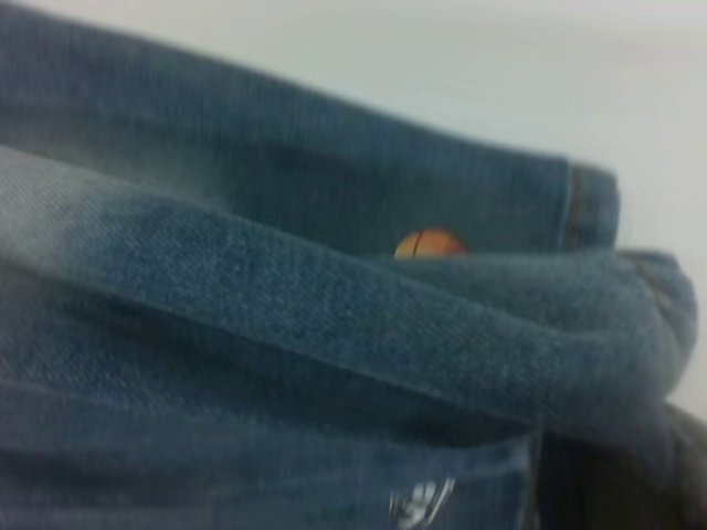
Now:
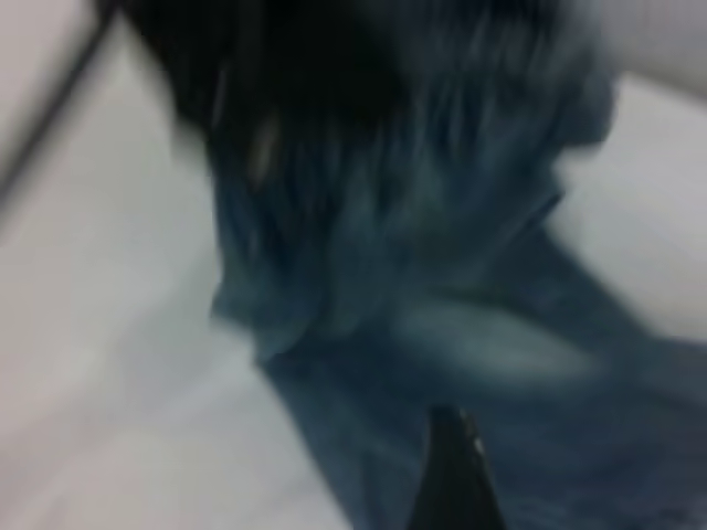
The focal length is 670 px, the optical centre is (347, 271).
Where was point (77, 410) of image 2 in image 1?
out of view
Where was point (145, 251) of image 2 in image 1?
out of view
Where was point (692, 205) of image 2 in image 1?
[287, 44]
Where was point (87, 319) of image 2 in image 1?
out of view
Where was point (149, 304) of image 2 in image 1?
out of view
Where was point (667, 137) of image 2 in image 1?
out of view
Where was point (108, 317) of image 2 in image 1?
out of view
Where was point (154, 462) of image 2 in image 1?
out of view
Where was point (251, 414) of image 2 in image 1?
out of view
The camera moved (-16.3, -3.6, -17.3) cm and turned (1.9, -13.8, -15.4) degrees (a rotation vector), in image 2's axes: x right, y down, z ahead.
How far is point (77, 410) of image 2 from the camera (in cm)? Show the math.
Same point in image 1: out of view, so can't triangulate
Depth by eye ≈ 46.5 cm
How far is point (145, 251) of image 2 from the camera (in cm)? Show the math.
Same point in image 1: out of view, so can't triangulate
Depth by eye ≈ 50.3 cm
